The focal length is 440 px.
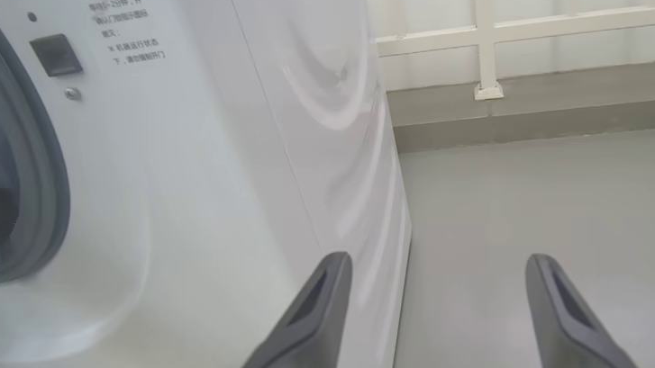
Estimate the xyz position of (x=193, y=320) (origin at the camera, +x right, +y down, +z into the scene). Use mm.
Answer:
(-105, 109, 371)

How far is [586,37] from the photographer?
1.09 metres

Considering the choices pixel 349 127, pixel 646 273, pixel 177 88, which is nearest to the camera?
pixel 177 88

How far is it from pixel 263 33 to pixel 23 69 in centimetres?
14.1

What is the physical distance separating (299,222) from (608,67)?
1.14 m

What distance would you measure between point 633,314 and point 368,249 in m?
0.39

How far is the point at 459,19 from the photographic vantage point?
1.10 meters

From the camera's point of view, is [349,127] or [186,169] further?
[349,127]

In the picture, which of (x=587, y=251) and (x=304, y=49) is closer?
(x=304, y=49)

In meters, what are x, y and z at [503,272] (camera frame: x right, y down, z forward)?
(0.281, 0.142, 0.672)

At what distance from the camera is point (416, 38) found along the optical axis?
111.5 centimetres

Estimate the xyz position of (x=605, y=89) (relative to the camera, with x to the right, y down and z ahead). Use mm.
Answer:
(677, -241, 1002)

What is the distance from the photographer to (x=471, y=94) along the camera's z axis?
114.3cm

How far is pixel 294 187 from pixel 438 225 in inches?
21.57

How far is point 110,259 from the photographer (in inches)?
14.92

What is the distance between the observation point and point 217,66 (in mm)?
265

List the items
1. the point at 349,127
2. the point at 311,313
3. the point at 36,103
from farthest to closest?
the point at 349,127 → the point at 36,103 → the point at 311,313

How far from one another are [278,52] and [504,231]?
0.57m

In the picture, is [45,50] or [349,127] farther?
[349,127]

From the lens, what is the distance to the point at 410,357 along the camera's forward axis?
1.907 ft

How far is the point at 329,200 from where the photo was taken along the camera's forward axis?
0.41 meters

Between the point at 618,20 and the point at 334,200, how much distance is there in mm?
961

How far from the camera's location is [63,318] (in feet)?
1.43
